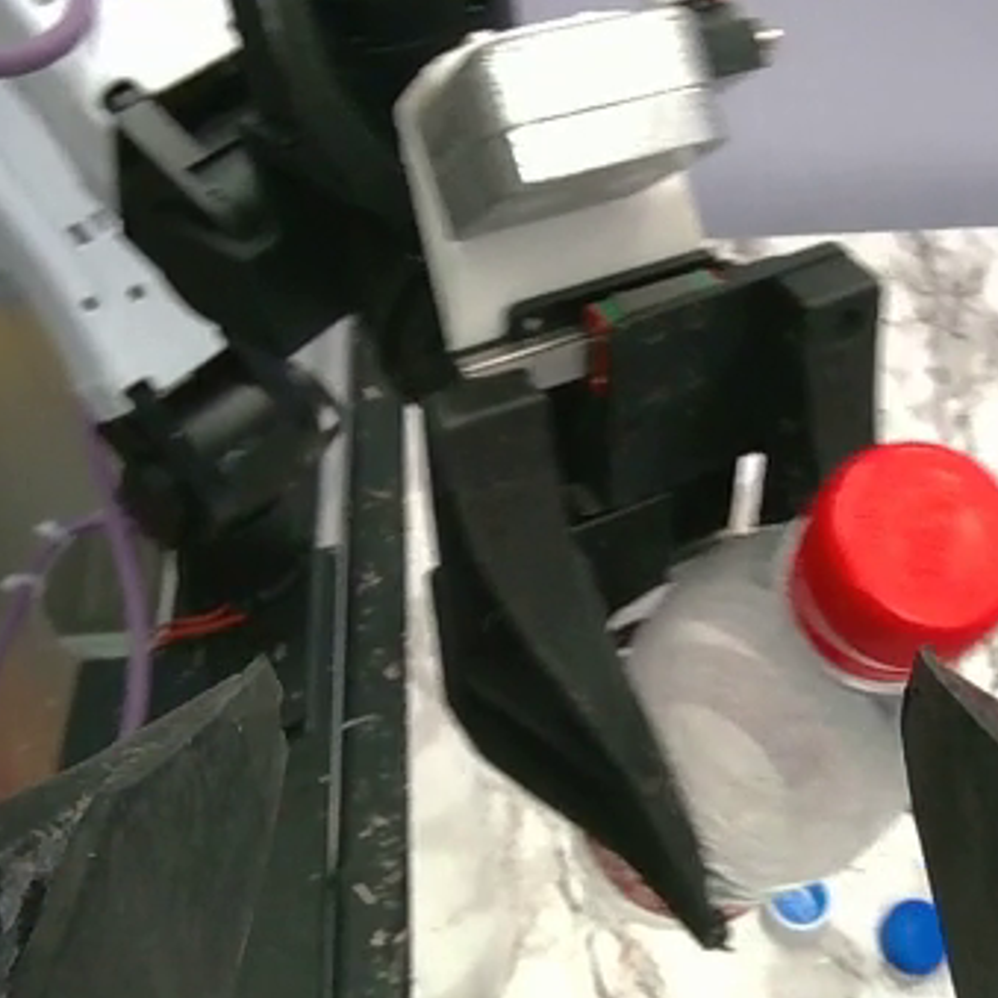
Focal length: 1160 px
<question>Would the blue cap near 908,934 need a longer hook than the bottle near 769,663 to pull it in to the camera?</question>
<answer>Yes.</answer>
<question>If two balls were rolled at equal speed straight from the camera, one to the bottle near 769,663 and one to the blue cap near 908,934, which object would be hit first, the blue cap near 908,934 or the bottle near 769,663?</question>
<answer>The bottle.</answer>
